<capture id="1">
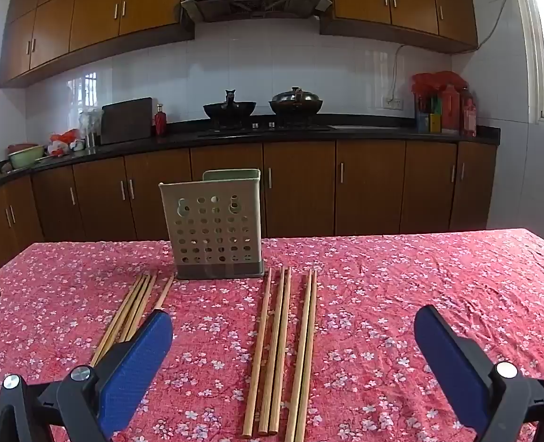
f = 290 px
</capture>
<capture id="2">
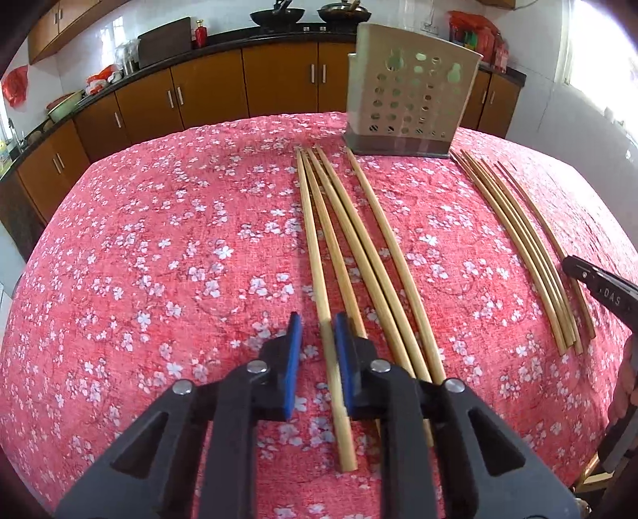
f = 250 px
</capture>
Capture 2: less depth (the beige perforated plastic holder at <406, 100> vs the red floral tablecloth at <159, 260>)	The red floral tablecloth
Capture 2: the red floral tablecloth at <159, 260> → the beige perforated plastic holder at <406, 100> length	26.5 cm
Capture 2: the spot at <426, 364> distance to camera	11.6 cm
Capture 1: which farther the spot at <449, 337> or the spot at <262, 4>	The spot at <262, 4>
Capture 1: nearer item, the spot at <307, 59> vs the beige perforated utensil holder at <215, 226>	The beige perforated utensil holder at <215, 226>
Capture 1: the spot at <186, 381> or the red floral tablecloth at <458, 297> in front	The spot at <186, 381>
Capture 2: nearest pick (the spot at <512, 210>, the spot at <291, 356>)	The spot at <291, 356>
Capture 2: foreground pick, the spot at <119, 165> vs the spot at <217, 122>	The spot at <119, 165>
